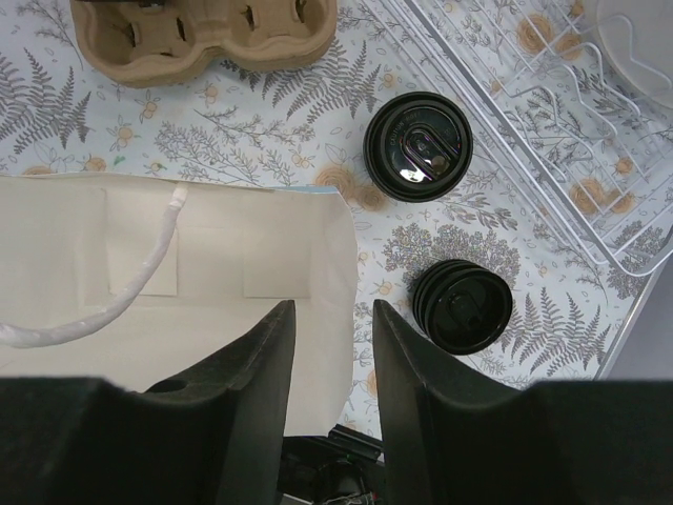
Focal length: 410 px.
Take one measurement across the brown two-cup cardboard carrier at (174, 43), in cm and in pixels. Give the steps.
True span: about 20.6 cm
Opposite edges: (78, 43), (329, 43)
Apparent span = 329 - 78 = 251 px
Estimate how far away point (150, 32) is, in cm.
37.5
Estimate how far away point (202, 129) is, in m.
0.412
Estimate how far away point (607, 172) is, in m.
0.436
